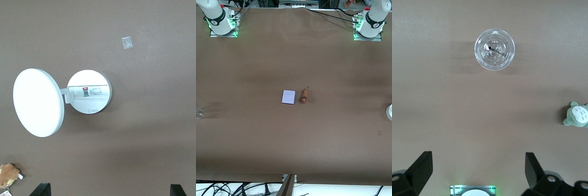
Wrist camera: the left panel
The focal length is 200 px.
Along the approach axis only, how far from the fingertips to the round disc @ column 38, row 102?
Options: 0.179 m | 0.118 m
0.179 m

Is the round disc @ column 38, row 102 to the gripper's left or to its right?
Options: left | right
left

